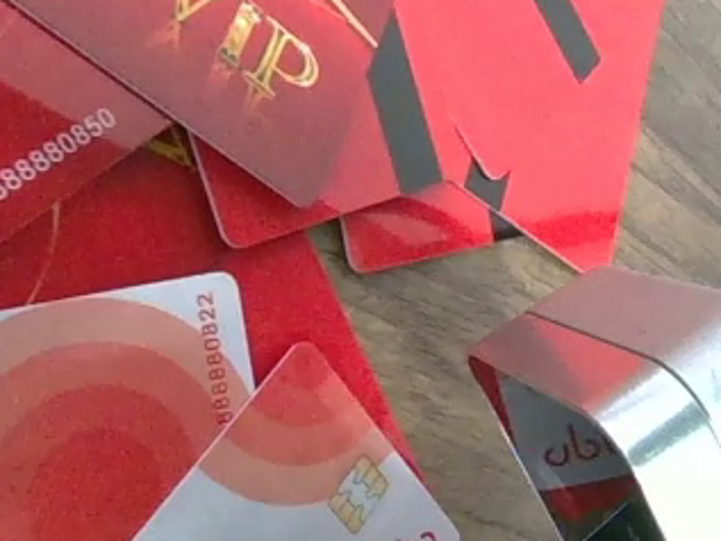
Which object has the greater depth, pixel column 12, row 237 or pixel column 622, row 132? pixel column 622, row 132
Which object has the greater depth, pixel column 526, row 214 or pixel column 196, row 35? pixel column 526, row 214
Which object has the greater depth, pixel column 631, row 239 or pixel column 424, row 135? pixel column 631, row 239
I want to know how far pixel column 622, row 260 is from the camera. 205 millimeters
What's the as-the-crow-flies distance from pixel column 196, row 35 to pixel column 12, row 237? 39 millimeters
